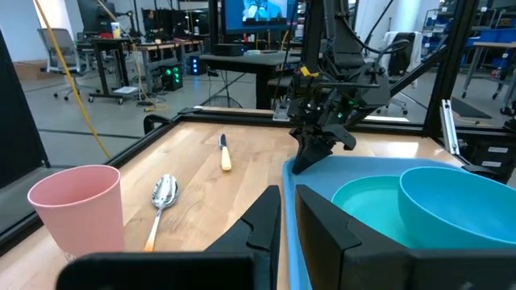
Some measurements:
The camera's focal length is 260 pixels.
Direction check: does moving the spoon at pixel [165, 188] to the blue bowl at pixel [457, 206] mean going left or right in the image?
Answer:
right
Moving 40 cm along the pointing direction, do the gripper's fingertips overshoot the blue bowl at pixel [457, 206]? Return a boolean.
Answer:
true
The gripper should line up with the blue bowl at pixel [457, 206]. Does that mean moving down or up in the image?
Answer:
down
Would a 10 cm advance along the gripper axis move the fingertips beyond the level of the spoon at pixel [165, 188]? Return a boolean.
Answer:
false
